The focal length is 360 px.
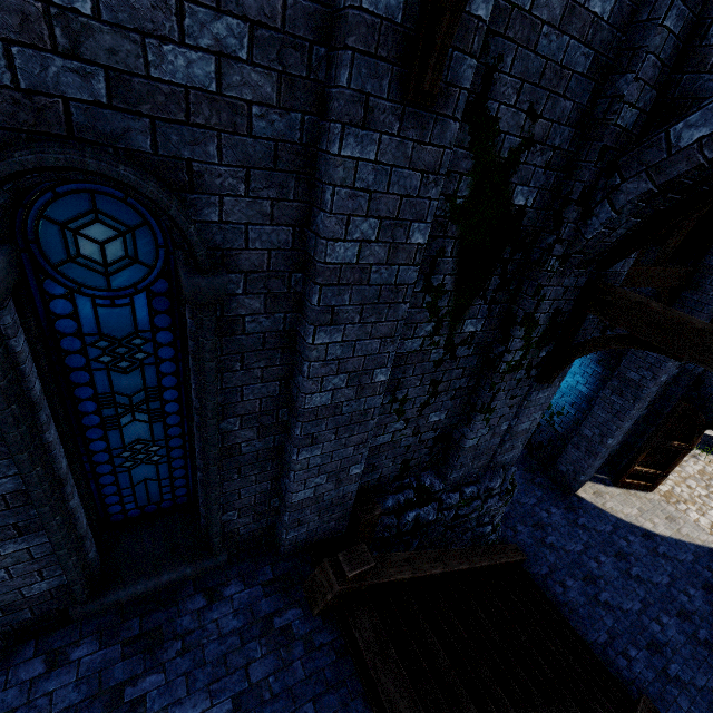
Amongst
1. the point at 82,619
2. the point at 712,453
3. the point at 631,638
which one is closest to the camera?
the point at 82,619

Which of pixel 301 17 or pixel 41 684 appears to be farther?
pixel 41 684

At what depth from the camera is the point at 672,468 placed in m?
11.1

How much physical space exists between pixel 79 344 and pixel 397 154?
9.70 feet

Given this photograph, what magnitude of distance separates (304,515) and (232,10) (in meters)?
4.75

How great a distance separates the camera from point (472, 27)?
2369 millimetres

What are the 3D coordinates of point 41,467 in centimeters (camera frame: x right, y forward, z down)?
(-239, 271, 84)

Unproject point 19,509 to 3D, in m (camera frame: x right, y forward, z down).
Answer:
(-2.85, 3.01, 1.29)

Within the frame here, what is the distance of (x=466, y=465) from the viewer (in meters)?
6.11

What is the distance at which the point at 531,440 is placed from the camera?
12.1 metres

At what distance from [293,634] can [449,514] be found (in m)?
3.23

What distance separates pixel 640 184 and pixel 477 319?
203cm

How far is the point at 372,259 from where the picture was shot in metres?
2.98

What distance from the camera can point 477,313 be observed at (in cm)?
450

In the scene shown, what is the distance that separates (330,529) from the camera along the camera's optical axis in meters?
5.11

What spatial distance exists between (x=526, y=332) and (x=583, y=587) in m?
7.64

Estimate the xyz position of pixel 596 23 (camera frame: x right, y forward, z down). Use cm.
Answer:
(209, 311, -290)

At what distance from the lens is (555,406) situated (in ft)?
36.9

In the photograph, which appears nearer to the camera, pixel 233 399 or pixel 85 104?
pixel 85 104

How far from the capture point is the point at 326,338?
320cm

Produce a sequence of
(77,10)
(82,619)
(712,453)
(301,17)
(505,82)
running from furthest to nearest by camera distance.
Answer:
(712,453)
(82,619)
(505,82)
(301,17)
(77,10)

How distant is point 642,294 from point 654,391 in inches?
98.8
